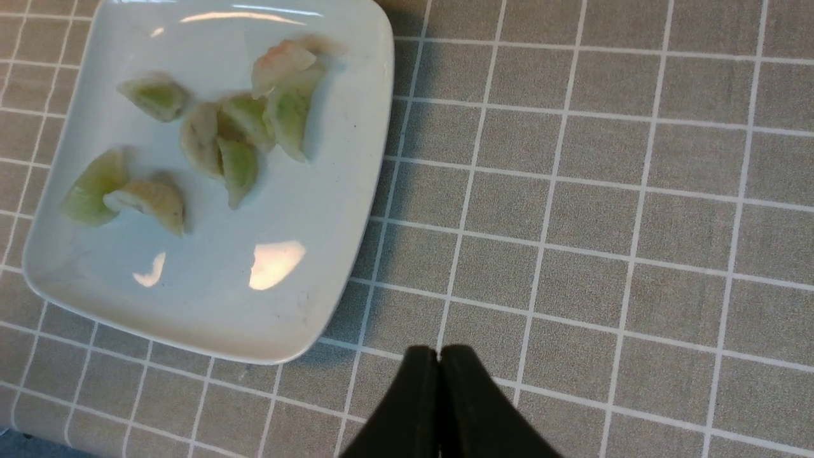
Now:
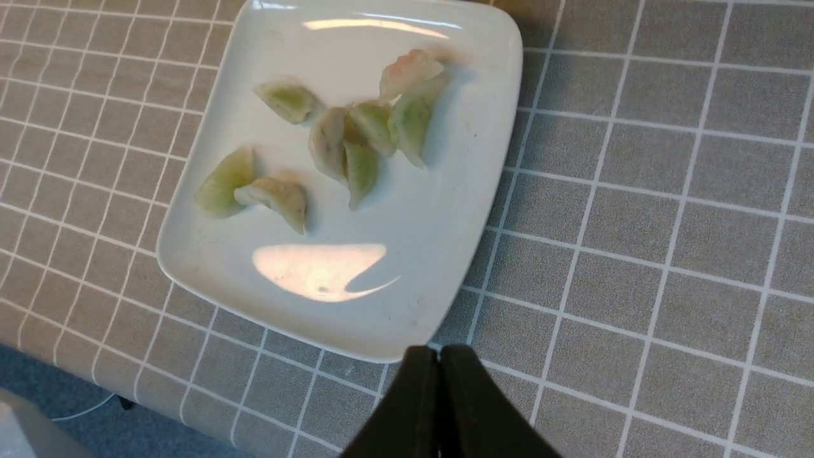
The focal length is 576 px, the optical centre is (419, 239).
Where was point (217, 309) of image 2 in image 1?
[97, 324]
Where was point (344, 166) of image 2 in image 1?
[219, 164]
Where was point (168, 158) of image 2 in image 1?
[31, 166]
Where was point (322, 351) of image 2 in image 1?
[212, 358]
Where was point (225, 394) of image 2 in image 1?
[113, 411]
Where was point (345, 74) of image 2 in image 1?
[217, 68]
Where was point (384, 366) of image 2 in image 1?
[278, 367]
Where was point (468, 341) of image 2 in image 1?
[362, 333]
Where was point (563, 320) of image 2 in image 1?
[451, 304]
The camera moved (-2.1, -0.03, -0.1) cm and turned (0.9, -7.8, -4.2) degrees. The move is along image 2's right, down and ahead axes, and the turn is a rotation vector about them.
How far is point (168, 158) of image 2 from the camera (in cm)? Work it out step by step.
In image 1: (31, 166)
Lens distortion: small
With the camera's turn undone = (31, 166) rotated by (-0.9, 7.8, 4.2) degrees = (142, 157)
Disparity in x = 142 − 168 = -26 px
Pixels from centre = 142 − 419 = -277 px
Depth = (focal length × move right − pixels from centre × move ahead) ÷ disparity = (576 × (-2.1) − (-277) × (-0.1)) ÷ (-26) = (-1209.6 − 27.7) ÷ (-26) = -1237.3 ÷ (-26) = 47.6 cm
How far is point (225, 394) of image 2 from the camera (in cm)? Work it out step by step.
In image 1: (113, 411)
Lens distortion: small
With the camera's turn undone = (113, 411) rotated by (-0.9, 7.8, 4.2) degrees = (195, 391)
Disparity in x = 195 − 225 = -30 px
Pixels from centre = 195 − 419 = -224 px
Depth = (focal length × move right − pixels from centre × move ahead) ÷ disparity = (576 × (-2.1) − (-224) × (-0.1)) ÷ (-30) = (-1209.6 − 22.4) ÷ (-30) = -1232 ÷ (-30) = 41.1 cm
